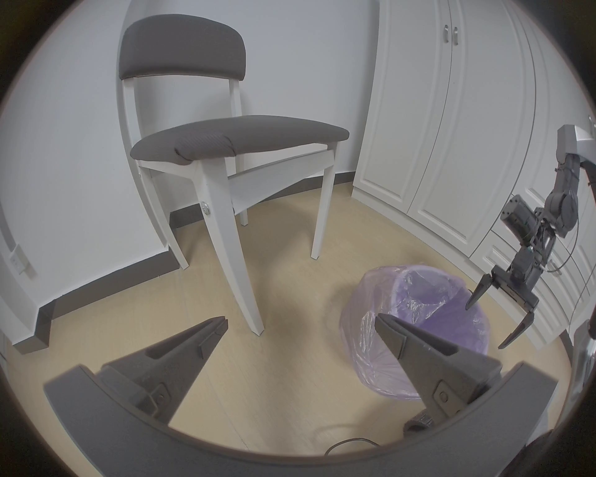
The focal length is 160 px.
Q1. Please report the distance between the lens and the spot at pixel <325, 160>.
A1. 32.8 cm

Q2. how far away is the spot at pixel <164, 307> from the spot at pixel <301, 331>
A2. 42.4 cm

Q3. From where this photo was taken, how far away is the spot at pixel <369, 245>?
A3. 68.8 cm

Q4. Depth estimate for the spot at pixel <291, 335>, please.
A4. 38.5 cm

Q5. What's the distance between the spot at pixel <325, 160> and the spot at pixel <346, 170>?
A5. 100.2 cm

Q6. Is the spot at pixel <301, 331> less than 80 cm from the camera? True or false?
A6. True

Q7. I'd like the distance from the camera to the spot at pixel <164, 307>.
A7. 38.8 cm

